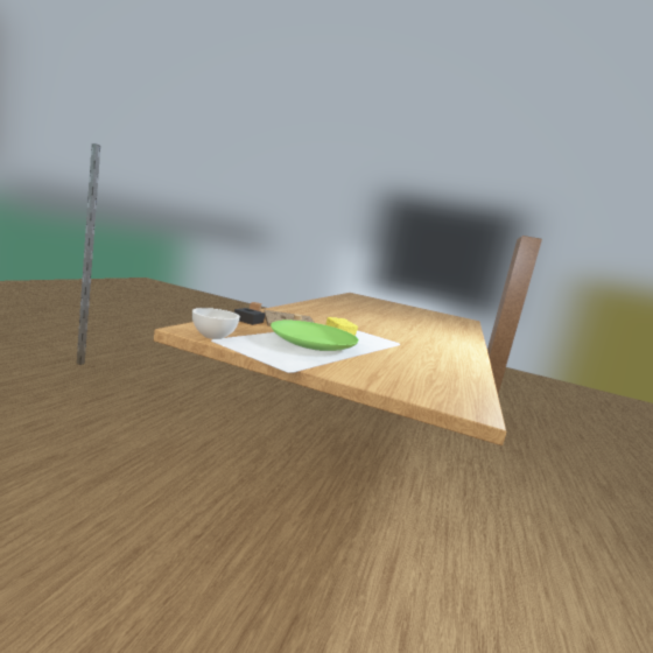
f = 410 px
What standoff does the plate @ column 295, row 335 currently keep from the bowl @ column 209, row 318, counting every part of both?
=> 0.088 m
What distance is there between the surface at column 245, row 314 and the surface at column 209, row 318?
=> 0.254 m
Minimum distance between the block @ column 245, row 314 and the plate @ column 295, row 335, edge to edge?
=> 0.078 m
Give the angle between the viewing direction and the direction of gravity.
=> 79°
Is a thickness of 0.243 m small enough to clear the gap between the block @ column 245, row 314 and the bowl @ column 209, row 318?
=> no
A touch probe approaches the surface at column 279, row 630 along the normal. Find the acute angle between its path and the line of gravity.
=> 0°
